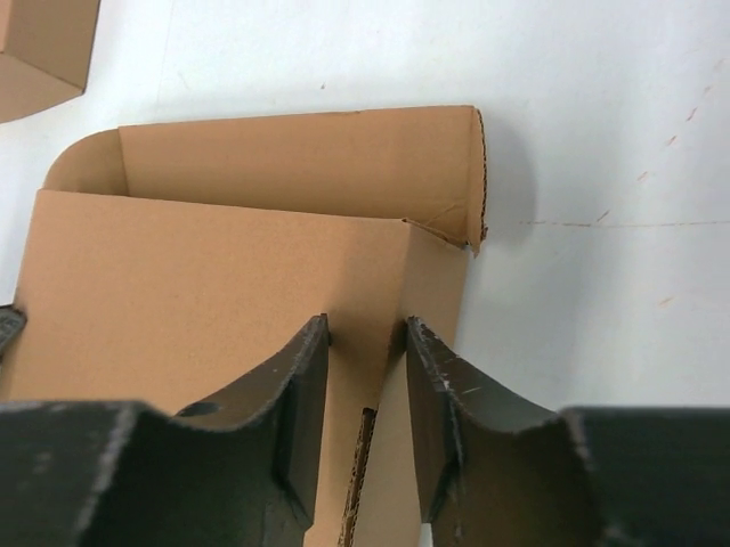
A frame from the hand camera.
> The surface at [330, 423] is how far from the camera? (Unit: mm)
147 mm
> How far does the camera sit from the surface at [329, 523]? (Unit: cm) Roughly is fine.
14 cm
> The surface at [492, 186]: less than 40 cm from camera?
yes
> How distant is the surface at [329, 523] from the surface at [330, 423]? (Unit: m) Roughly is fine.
0.03 m
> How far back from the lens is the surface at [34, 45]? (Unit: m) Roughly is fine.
0.36 m
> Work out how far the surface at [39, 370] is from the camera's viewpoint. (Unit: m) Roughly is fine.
0.25 m
